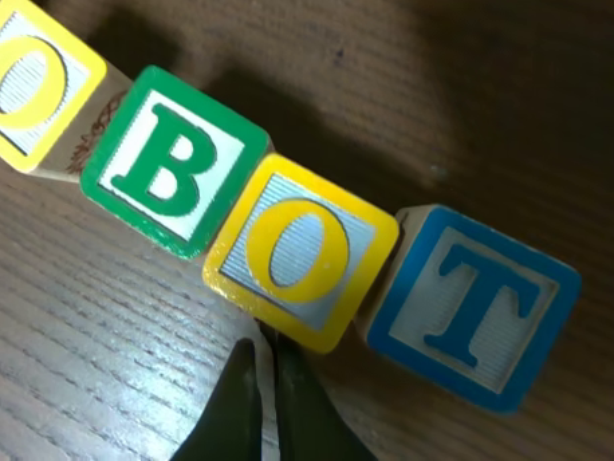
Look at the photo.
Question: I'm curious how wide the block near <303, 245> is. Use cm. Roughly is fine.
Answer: 3 cm

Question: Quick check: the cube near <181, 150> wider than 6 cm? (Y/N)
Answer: N

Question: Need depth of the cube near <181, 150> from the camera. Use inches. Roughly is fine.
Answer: 3 in

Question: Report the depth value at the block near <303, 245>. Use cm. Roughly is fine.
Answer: 8 cm

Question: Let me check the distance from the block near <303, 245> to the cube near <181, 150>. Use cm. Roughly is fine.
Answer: 3 cm

